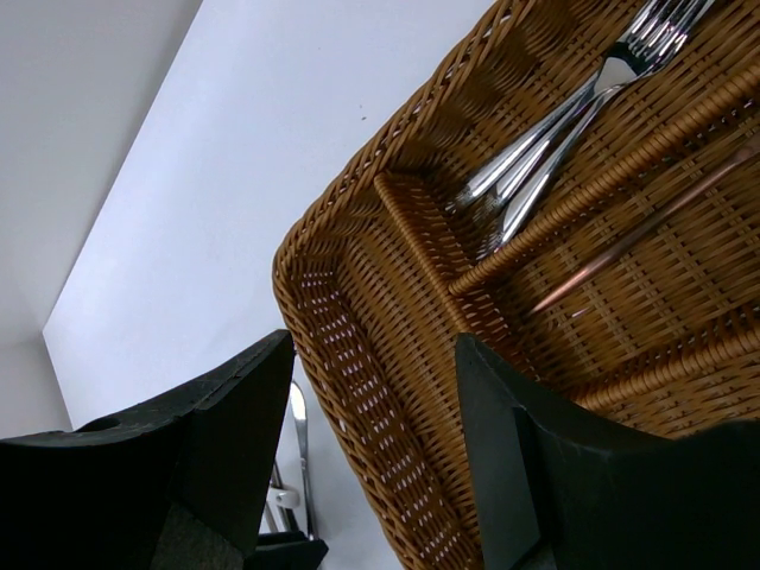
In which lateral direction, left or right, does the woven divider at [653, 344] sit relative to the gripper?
right
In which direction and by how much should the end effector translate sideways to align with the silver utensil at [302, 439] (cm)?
7.8 to the left
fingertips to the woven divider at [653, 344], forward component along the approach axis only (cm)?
5.4
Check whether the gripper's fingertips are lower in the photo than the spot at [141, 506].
no
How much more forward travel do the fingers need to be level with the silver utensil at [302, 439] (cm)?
8.7
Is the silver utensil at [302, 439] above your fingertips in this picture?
no
